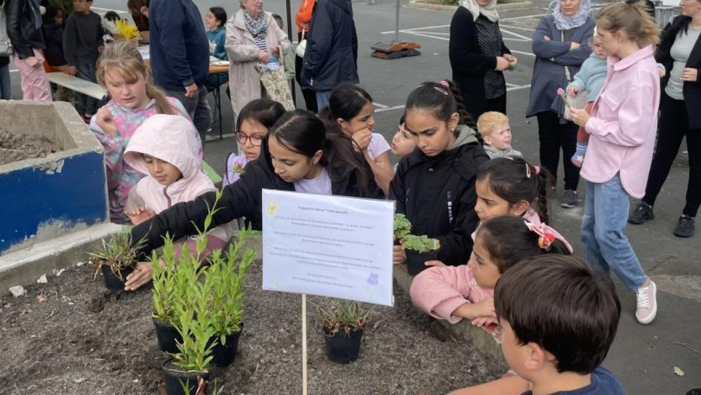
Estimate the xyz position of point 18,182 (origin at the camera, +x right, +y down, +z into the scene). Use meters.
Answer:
(-1.41, -0.06, 3.08)

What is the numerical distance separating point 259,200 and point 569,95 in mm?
2917

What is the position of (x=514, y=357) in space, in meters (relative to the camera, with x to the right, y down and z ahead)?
(0.37, 0.36, 1.65)

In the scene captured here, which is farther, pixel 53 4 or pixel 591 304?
pixel 53 4

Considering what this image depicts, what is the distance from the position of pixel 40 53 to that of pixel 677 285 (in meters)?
6.80

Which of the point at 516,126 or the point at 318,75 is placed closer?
the point at 318,75

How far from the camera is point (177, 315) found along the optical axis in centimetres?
228

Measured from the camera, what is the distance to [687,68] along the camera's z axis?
201 inches

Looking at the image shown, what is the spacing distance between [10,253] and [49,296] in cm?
35

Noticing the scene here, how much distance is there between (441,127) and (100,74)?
2127 mm

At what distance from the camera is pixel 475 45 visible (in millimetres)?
5457

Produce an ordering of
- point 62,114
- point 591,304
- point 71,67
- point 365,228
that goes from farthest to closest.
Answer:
point 71,67
point 62,114
point 365,228
point 591,304

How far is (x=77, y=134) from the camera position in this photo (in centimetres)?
372

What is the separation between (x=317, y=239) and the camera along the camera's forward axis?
6.82 feet

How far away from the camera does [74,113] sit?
4300mm

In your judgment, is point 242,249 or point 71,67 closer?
point 242,249

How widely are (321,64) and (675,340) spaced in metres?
3.75

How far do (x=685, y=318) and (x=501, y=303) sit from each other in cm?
315

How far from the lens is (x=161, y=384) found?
7.58 ft

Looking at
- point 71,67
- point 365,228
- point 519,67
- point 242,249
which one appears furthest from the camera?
point 519,67

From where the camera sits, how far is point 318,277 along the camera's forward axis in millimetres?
2124

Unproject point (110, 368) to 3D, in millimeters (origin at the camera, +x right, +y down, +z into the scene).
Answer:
(-792, 562, 2409)

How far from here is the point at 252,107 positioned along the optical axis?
378cm
